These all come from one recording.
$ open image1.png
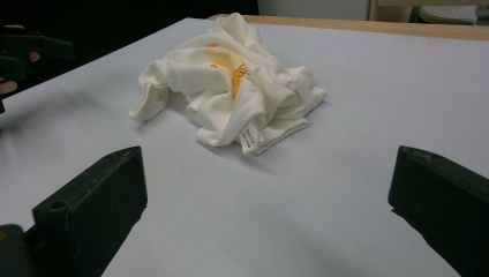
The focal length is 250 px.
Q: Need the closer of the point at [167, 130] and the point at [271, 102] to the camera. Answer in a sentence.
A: The point at [271, 102] is closer to the camera.
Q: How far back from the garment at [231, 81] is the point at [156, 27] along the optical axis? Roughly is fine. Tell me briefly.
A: Around 83 cm deeper.
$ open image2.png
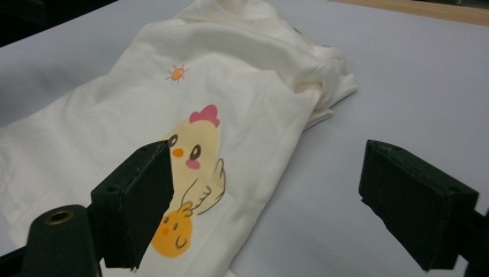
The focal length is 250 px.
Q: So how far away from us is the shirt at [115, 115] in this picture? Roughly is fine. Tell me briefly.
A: Approximately 25 cm.
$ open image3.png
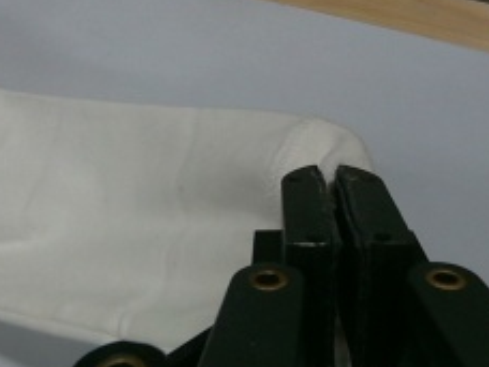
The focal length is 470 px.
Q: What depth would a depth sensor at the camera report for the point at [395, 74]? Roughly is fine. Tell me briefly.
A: About 28 cm.
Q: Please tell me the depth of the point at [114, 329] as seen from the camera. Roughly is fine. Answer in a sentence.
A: The depth is 19 cm.
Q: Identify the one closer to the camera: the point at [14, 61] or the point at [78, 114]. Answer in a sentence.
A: The point at [78, 114] is the nearer one.
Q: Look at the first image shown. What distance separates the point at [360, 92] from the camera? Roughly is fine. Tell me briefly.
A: 25 cm.
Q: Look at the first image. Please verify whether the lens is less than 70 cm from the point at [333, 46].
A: yes
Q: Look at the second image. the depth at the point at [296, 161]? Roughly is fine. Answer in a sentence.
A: The depth is 19 cm.
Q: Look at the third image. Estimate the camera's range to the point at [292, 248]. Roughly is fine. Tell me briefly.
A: 8 cm.
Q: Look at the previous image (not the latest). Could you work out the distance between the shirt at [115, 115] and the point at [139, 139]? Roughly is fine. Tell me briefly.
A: Roughly 5 cm.
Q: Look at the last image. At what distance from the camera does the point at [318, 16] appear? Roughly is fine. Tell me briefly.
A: Maybe 32 cm.
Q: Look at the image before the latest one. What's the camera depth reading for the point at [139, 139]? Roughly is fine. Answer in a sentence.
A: The point at [139, 139] sits about 22 cm away.
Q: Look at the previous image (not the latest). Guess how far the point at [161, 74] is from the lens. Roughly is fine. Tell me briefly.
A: 29 cm from the camera.
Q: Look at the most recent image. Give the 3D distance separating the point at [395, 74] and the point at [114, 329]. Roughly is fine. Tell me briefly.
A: Roughly 21 cm in a straight line.
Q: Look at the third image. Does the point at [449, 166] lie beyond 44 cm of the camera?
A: no
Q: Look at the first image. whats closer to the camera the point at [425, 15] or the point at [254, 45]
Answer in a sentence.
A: The closer one is the point at [254, 45].
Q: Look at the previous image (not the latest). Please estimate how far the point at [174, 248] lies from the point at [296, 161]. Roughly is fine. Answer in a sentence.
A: The distance is about 10 cm.
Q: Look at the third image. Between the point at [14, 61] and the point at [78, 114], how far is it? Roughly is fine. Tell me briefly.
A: Straight line: 9 cm.
